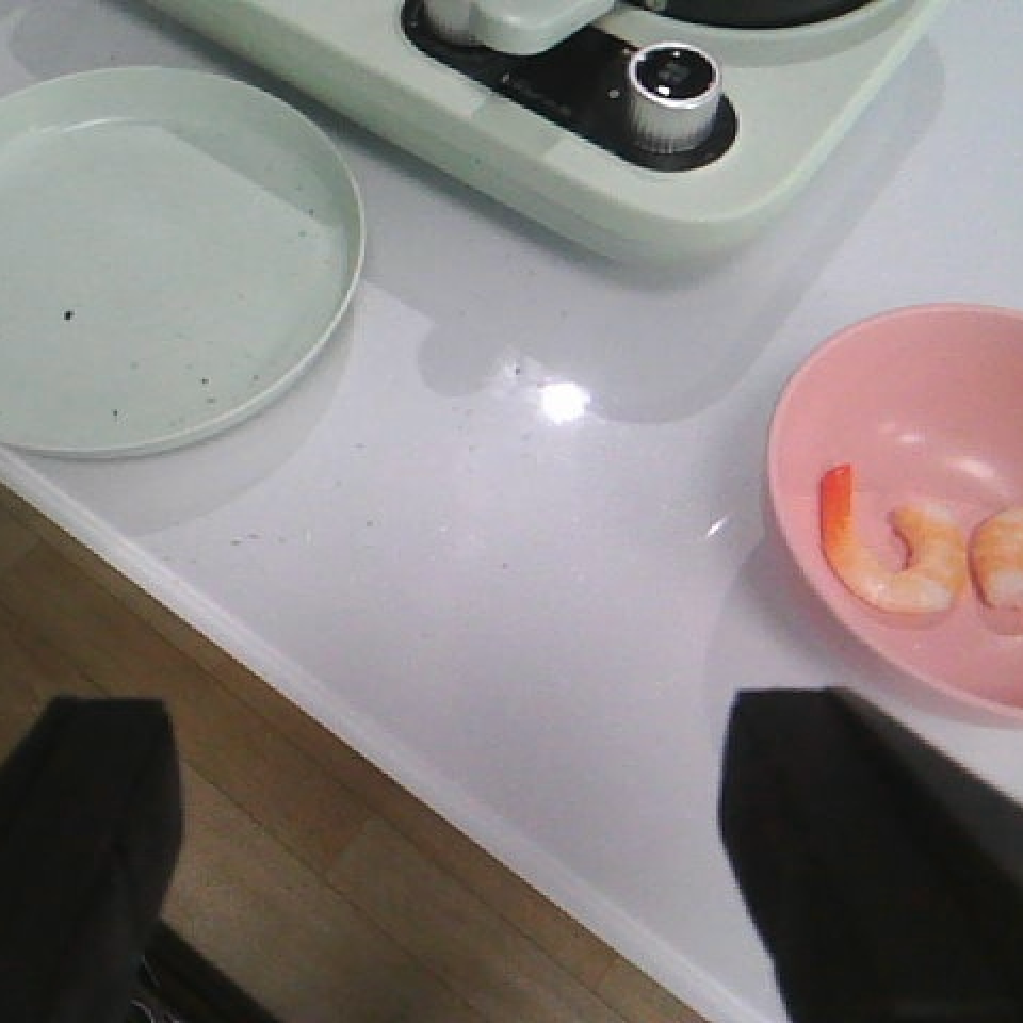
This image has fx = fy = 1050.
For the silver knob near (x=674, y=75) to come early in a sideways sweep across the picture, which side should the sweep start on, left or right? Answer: Right.
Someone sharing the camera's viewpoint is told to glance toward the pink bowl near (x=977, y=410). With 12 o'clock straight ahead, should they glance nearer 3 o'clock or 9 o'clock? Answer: 3 o'clock.
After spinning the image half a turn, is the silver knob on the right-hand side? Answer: No.
